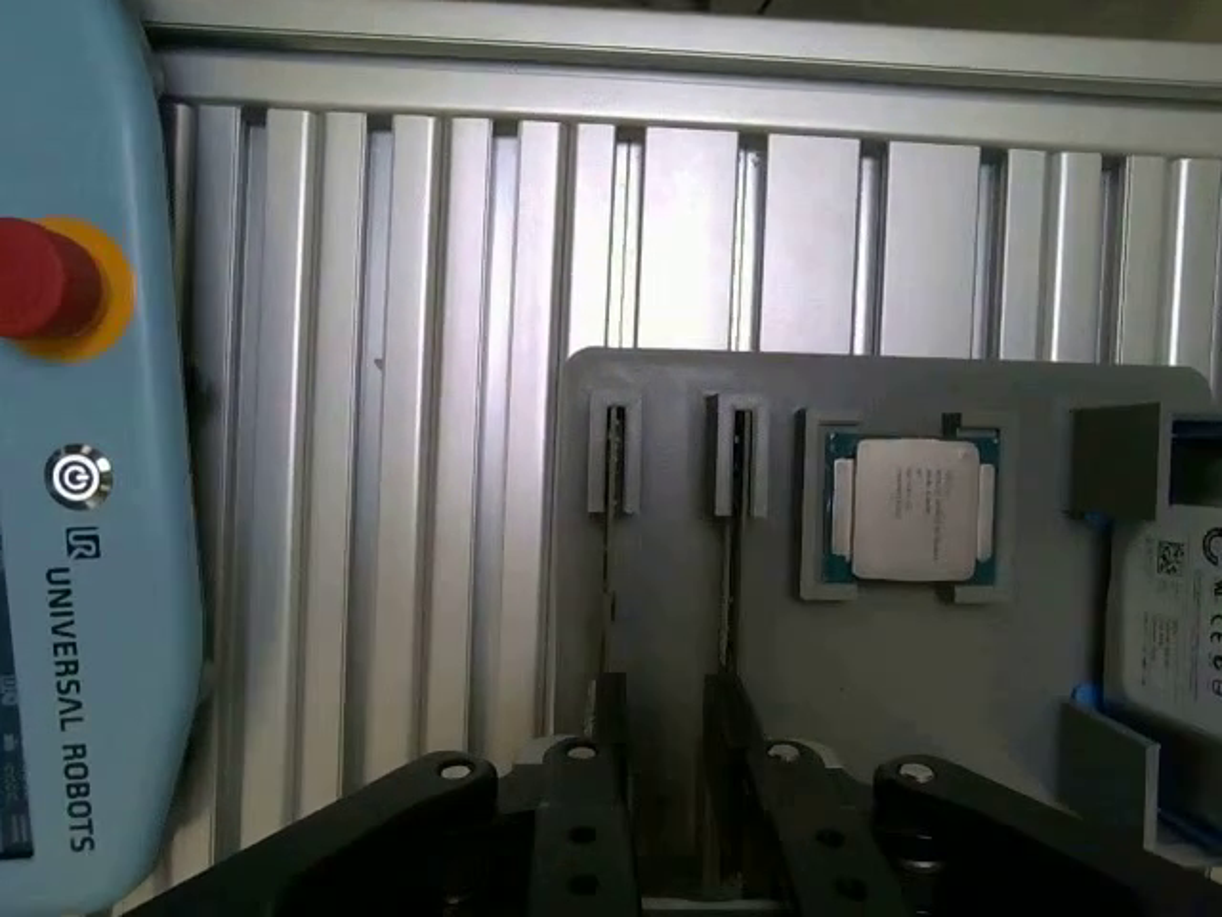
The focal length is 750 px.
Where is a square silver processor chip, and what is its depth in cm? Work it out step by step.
Location: (919, 486)
Endpoints: (913, 579), (918, 439)
Span in pixels = √((918 − 913)² + (579 − 439)²) = 140 px
Physical span ≈ 4.1 cm
Distance from the camera = focal length × physical span ÷ span in pixels = 750 × 4.1 ÷ 140 = 22.0 cm
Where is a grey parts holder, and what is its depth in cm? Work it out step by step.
Location: (902, 669)
Endpoints: (553, 600), (1097, 616)
Span in pixels = √((1097 − 553)² + (616 − 600)²) = 544 px
Physical span ≈ 17.4 cm
Distance from the camera = focal length × physical span ÷ span in pixels = 750 × 17.4 ÷ 544 = 24.0 cm
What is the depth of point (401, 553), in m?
0.242
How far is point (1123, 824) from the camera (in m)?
0.209
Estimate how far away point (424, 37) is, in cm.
23.7
